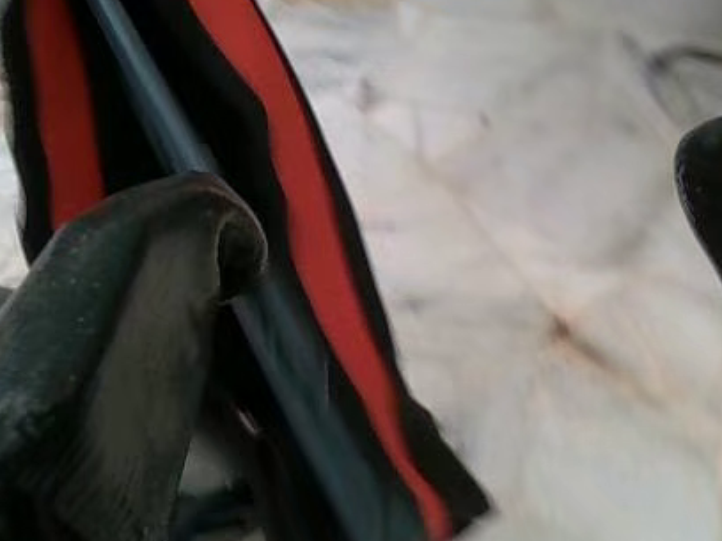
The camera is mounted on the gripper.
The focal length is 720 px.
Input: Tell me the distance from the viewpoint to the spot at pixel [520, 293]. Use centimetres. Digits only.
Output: 91.1
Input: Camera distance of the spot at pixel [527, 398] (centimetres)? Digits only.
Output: 85.4
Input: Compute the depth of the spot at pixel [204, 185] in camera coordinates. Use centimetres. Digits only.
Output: 8.8
